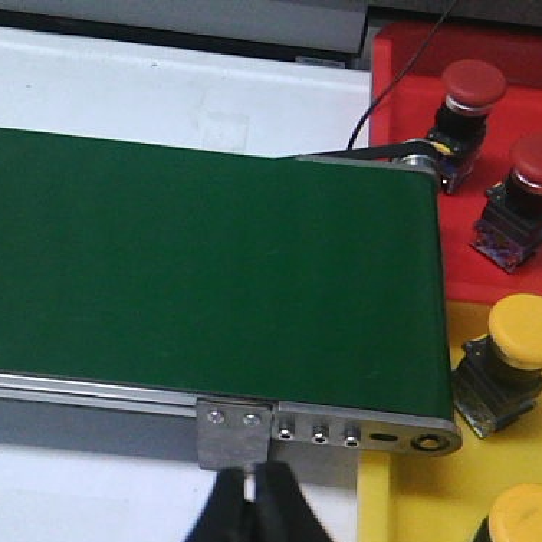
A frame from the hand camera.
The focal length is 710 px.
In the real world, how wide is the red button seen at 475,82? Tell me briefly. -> 3.7 cm
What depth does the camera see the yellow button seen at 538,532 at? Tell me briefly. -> Approximately 26.5 cm.
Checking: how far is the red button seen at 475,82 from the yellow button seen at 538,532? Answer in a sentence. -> They're about 26.7 cm apart.
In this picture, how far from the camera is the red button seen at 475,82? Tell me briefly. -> 41.6 cm, roughly.
